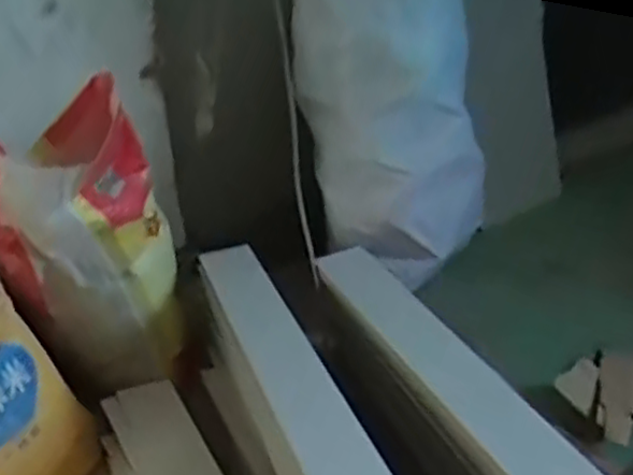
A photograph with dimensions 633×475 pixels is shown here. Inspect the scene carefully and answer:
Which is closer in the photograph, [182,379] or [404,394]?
[404,394]

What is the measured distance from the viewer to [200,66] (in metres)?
1.464

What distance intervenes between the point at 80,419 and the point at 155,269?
0.284m

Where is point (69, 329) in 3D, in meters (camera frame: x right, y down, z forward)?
(-0.426, 0.158, 1.326)

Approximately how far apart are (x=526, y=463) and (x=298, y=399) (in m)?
0.427

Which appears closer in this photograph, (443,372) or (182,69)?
(443,372)

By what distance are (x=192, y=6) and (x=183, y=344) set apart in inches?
24.25

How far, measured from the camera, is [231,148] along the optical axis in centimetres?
140.0

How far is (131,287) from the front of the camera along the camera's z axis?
132.1cm

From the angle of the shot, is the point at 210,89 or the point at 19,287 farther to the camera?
the point at 210,89

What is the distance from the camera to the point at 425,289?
1.686m

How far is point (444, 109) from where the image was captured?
4.357 feet

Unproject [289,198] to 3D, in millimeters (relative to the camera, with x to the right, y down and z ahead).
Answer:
(-47, -69, 1354)

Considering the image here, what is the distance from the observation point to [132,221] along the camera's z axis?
4.153ft

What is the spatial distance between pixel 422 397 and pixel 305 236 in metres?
0.376

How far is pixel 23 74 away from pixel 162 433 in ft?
2.169

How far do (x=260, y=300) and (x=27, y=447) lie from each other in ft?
1.430

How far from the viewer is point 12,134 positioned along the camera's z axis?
1376mm

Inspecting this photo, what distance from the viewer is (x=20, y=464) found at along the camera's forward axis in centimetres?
115.9

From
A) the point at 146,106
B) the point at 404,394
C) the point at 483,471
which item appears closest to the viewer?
the point at 483,471

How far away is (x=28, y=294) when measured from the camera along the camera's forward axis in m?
1.295

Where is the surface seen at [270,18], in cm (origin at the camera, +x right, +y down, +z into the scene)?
(-7.3, -34.7, 122.6)

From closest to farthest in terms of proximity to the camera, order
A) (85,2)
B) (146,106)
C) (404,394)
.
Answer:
1. (404,394)
2. (85,2)
3. (146,106)
